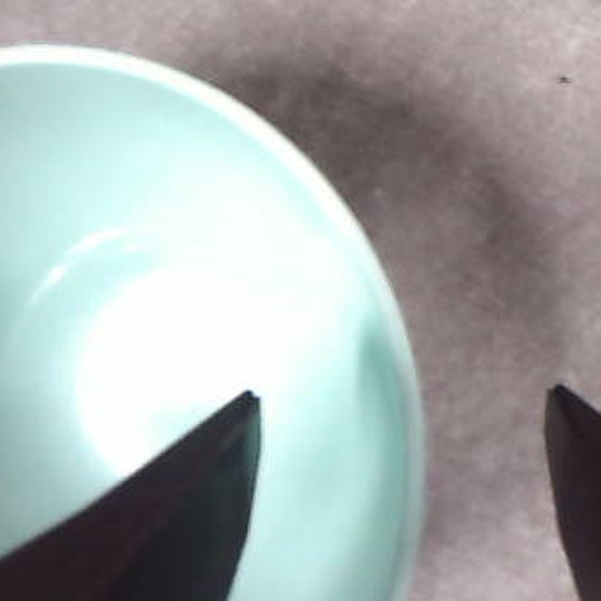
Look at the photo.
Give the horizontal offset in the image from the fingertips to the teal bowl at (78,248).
6.7 centimeters to the left
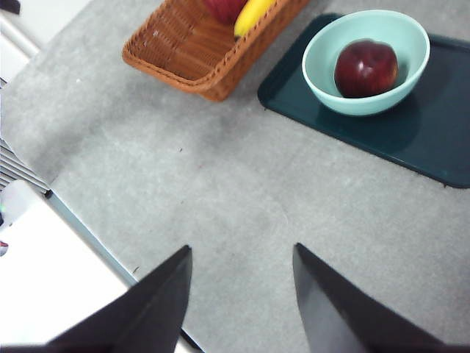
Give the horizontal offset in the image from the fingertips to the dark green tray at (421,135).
17.9 centimeters to the right
